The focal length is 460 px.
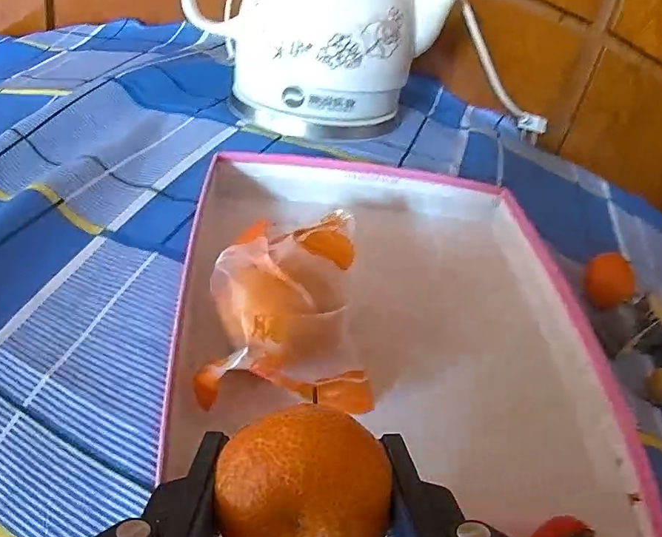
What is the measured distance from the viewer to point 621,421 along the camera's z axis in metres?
0.164

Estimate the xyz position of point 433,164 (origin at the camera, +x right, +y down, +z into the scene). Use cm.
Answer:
(8.1, -8.3, 35.0)

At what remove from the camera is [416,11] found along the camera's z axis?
0.328m

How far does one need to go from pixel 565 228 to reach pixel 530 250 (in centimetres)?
11.3

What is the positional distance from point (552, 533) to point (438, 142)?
1.090 ft

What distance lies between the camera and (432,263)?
0.255m

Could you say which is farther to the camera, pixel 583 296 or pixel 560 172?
pixel 560 172

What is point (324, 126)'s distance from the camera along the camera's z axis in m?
0.351

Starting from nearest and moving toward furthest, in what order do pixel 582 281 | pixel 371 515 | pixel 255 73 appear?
pixel 371 515 < pixel 582 281 < pixel 255 73

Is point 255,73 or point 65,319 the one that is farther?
point 255,73

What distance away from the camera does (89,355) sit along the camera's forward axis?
0.172 m

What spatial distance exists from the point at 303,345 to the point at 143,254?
0.121 metres

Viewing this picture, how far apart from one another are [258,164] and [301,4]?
14.0cm

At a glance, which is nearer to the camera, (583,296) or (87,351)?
(87,351)

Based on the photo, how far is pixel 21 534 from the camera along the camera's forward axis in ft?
0.363

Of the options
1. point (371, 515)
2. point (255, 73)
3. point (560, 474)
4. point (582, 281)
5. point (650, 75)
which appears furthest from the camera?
point (650, 75)

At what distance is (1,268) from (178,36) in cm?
45.5

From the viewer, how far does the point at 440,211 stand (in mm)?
289

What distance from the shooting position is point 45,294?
19.3 centimetres

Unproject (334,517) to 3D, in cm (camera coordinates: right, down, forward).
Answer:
(0.1, 4.9, 8.1)

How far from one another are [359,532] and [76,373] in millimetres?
140

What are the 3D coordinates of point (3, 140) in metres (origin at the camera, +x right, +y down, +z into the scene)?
(-0.232, -0.102, 0.258)

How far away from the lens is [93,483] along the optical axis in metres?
0.133
